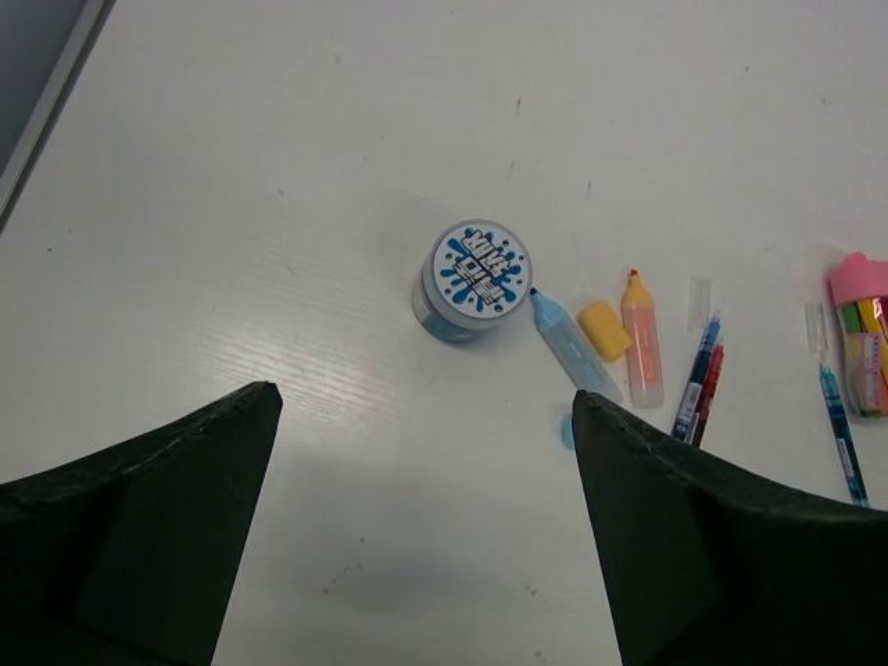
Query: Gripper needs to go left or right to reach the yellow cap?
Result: right
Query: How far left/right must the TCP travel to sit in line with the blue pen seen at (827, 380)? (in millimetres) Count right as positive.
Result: +313
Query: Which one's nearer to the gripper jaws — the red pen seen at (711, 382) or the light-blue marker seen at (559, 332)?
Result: light-blue marker
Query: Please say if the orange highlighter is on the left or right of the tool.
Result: right
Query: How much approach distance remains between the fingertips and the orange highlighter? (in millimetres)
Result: 182
